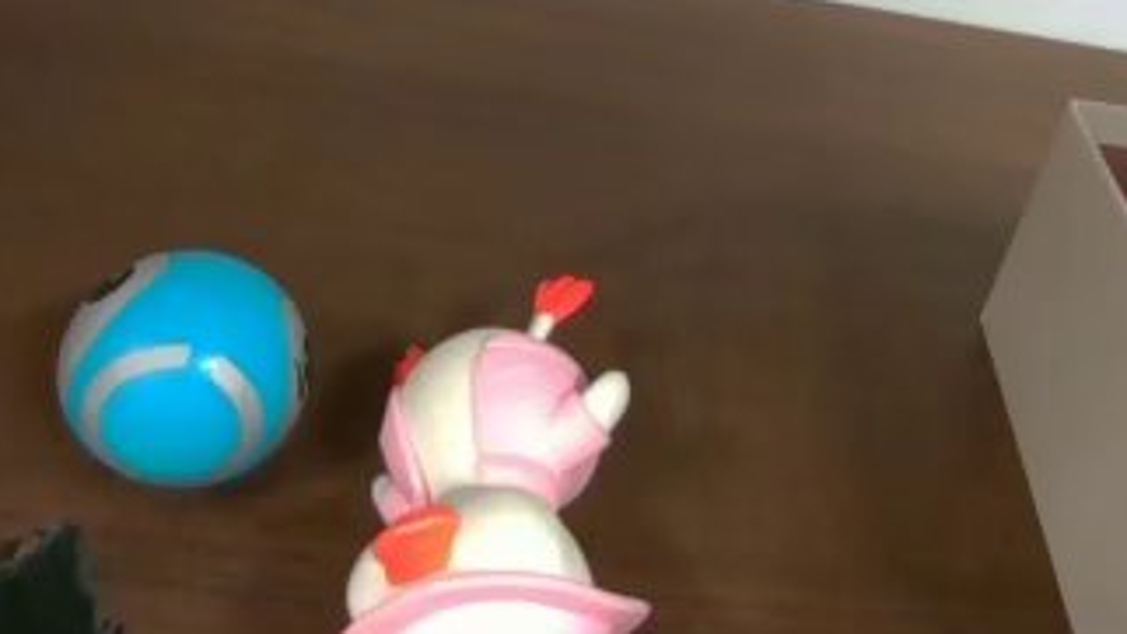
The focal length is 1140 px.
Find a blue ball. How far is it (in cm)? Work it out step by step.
Position in the image: (187, 338)
Edge pixels: (57, 367), (302, 367)
Apparent size = 302 - 57 = 245 px
Real size ≈ 5.6 cm
Depth = focal length · real size / apparent size = 1140 · 5.6 / 245 = 26.1 cm
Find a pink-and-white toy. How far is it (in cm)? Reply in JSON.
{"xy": [484, 628], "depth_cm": 22.8}
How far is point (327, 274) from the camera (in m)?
0.377
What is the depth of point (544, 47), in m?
0.532
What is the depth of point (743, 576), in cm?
30.2
